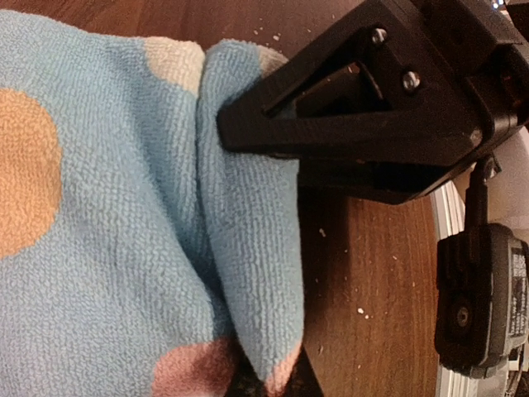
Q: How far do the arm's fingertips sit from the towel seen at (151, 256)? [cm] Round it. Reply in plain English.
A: The distance from the fingertips to the towel is 6 centimeters.
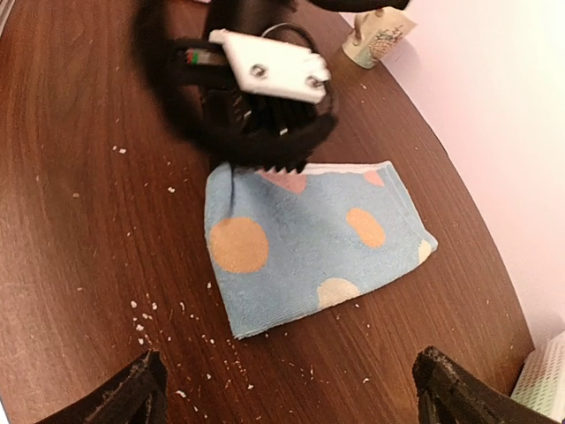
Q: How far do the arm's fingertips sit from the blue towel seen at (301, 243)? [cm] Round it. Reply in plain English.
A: The distance from the fingertips to the blue towel is 16 centimeters.
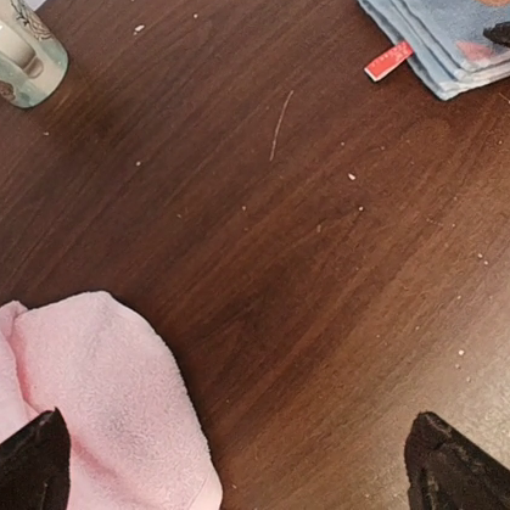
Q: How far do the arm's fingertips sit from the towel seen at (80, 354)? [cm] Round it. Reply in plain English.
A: The distance from the fingertips to the towel seen at (80, 354) is 19 centimeters.
